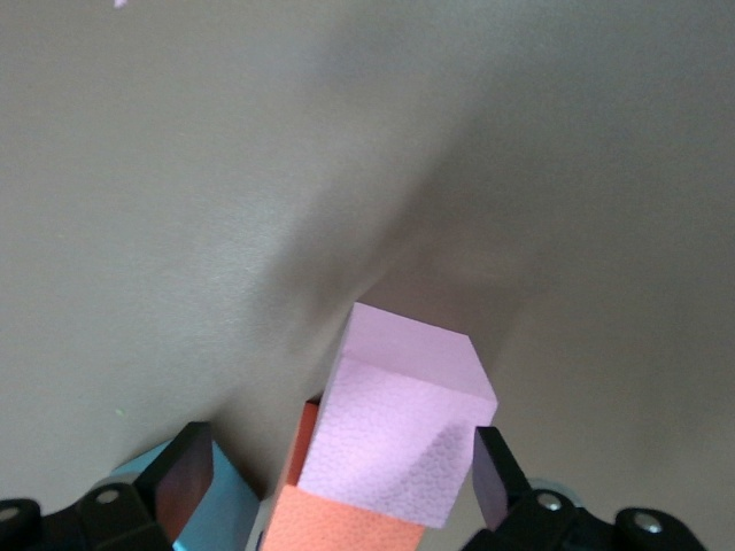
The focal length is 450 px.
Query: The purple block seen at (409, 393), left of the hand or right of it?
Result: right
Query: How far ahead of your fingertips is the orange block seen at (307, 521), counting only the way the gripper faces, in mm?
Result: approximately 7 mm
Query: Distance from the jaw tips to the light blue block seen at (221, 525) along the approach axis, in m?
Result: approximately 0.043 m
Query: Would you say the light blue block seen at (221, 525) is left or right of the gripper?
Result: left
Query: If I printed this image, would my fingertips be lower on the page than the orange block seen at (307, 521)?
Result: no
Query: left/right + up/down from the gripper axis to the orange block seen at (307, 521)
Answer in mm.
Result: left 15 mm, down 34 mm
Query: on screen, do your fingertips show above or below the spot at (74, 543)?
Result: above
